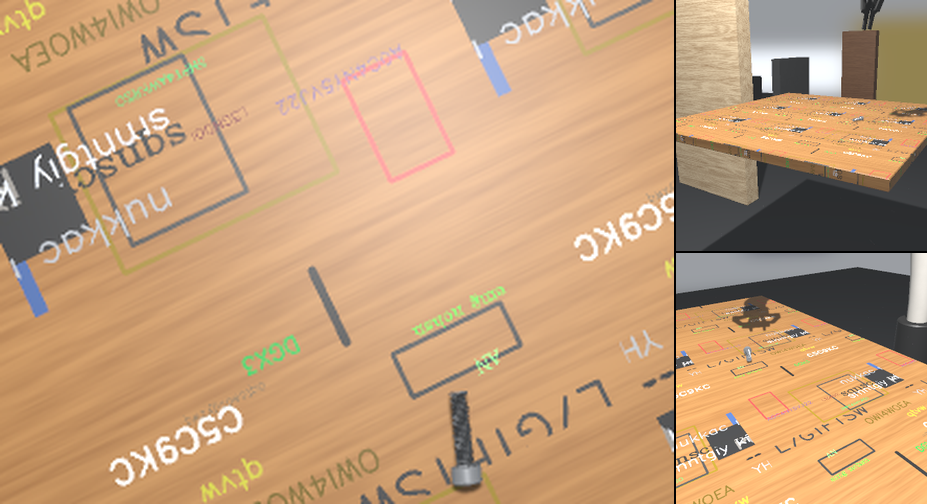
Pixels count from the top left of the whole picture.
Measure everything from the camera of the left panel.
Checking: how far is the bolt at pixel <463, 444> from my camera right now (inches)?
Looks like 16.5 in.
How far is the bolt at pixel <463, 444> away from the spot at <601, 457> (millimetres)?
Just about 73 mm.
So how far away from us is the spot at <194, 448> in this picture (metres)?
Roughly 0.444 m from the viewpoint.
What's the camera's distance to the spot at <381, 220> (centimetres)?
Maybe 45.1 cm.
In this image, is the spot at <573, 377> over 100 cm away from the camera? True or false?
false
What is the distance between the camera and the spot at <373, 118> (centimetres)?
Roughly 45.9 cm from the viewpoint.
